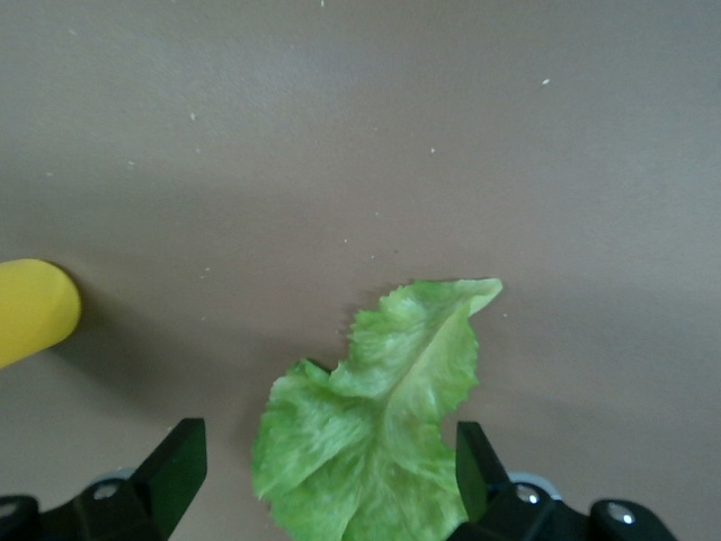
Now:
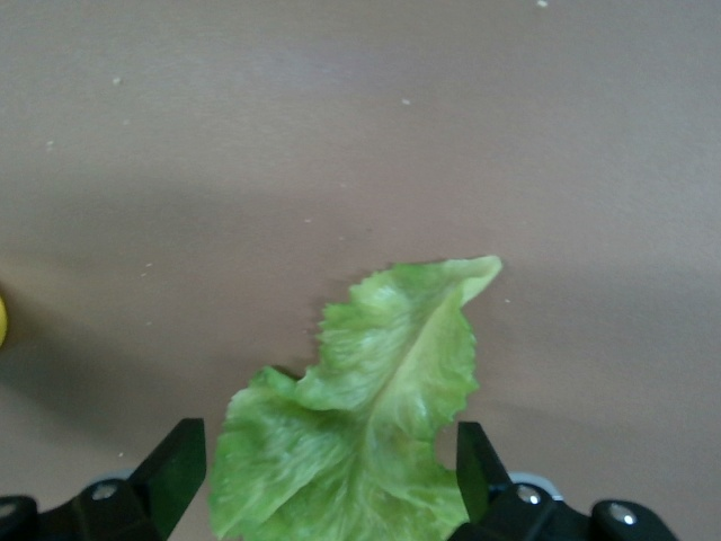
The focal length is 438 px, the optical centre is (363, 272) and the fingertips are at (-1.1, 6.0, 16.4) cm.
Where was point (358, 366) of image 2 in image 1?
[380, 362]
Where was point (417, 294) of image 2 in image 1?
[432, 306]
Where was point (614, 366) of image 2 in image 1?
[589, 372]
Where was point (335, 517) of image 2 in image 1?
[353, 487]
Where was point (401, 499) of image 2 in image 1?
[410, 473]
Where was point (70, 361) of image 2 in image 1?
[131, 346]
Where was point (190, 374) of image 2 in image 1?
[238, 362]
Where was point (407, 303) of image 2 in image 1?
[423, 313]
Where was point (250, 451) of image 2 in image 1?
[289, 427]
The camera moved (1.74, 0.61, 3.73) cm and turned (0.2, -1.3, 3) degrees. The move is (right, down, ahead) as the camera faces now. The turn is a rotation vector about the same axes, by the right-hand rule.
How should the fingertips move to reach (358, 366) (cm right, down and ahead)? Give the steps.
Match in image 1: (380, 362)
Lens distortion: small
Without the rotation = (380, 362) rotated by (-0.2, 1.3, -3) degrees = (395, 362)
Parallax in x = 395 − 358 = 37 px
Pixels from centre = 395 − 363 = 32 px
Depth = (focal length × move right − pixels from centre × move ahead) / parallax = (438 × 1.74 − 32 × 3.73) / 37 = (762.12 − 119.36) / 37 = 642.76 / 37 = 17.4 cm
Right of the camera = (x − centre x) × depth / focal length = (358 − 363) × 17.4 / 438 = -0.2 cm
Down from the camera = (y − centre y) × depth / focal length = (366 − 272) × 17.4 / 438 = 3.7 cm
From the fingertips = (right, down, depth) − fingertips = (-0.2, 3.7, 17.4) − (-1.1, 6.0, 16.4) = (0.9, -2.3, 1.0) cm
Is that point where the fingertips would close? no
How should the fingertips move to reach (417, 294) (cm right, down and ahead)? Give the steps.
Match in image 1: (432, 306)
Lens distortion: small
Without the rotation = (432, 306) rotated by (-0.2, 1.3, -3) degrees = (444, 304)
Parallax in x = 444 − 417 = 27 px
Pixels from centre = 444 − 363 = 81 px
Depth = (focal length × move right − pixels from centre × move ahead) / parallax = (438 × 1.74 − 81 × 3.73) / 27 = (762.12 − 302.13) / 27 = 459.99 / 27 = 17.0 cm
Right of the camera = (x − centre x) × depth / focal length = (417 − 363) × 17.0 / 438 = 2.1 cm
Down from the camera = (y − centre y) × depth / focal length = (294 − 272) × 17.0 / 438 = 0.9 cm
From the fingertips = (right, down, depth) − fingertips = (2.1, 0.9, 17.0) − (-1.1, 6.0, 16.4) = (3.2, -5.1, 0.6) cm
Is that point where the fingertips would close? no
